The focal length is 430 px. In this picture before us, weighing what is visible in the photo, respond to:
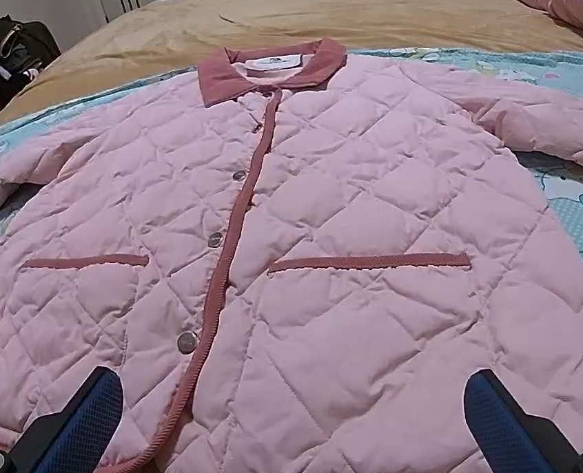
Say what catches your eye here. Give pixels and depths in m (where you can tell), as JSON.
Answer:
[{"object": "tan cover", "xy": [298, 4]}, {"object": "jacket", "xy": [298, 231], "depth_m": 0.302}]

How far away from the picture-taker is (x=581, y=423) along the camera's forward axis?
0.510ft

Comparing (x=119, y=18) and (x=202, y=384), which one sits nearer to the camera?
(x=202, y=384)

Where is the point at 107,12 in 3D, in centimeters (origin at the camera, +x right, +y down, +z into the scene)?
(-150.5, -185.8, 289.5)

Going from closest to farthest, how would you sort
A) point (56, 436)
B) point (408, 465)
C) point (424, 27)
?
point (56, 436) → point (408, 465) → point (424, 27)

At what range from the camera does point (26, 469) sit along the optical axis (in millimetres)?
62

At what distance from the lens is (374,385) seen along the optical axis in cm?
19.9

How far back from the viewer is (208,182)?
38.3cm

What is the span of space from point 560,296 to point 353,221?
151 mm

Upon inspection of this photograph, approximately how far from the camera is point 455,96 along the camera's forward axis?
1.363 ft

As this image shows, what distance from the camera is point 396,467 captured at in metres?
0.166

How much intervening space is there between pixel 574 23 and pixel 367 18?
0.517 m

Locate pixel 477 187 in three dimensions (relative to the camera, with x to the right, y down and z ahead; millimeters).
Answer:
(142, -39, 302)

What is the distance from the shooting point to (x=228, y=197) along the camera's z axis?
0.356 meters

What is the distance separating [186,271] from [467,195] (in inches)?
8.31

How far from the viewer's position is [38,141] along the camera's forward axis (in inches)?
19.73

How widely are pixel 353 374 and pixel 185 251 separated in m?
0.158

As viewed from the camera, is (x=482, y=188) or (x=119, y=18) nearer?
(x=482, y=188)
